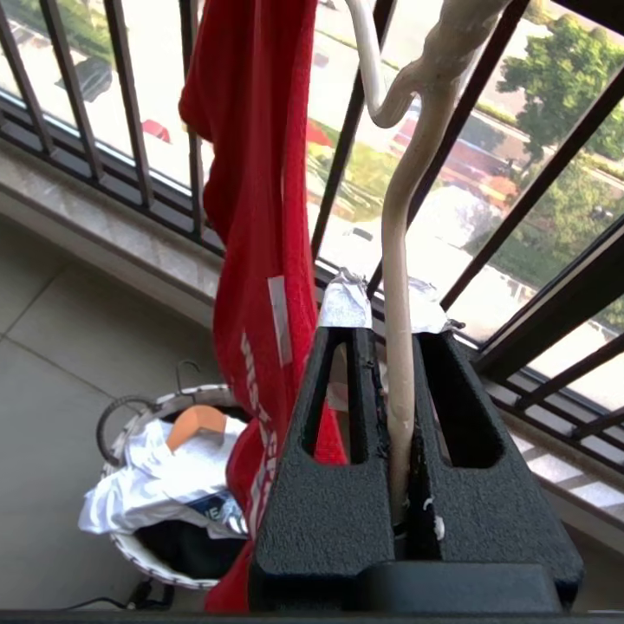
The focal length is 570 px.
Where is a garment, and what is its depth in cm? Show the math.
Pixel: (168, 484)
Edges: (162, 421), (162, 521)
Apparent size = 521 - 421 = 100 px
Actual size ≈ 15.4 cm
Distance = focal length * actual size / apparent size = 570 * 15.4 / 100 = 87.8 cm
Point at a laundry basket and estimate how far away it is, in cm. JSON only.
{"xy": [203, 395], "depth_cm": 94.3}
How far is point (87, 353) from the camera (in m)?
1.204
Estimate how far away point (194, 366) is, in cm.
121.6
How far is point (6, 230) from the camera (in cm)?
126.2
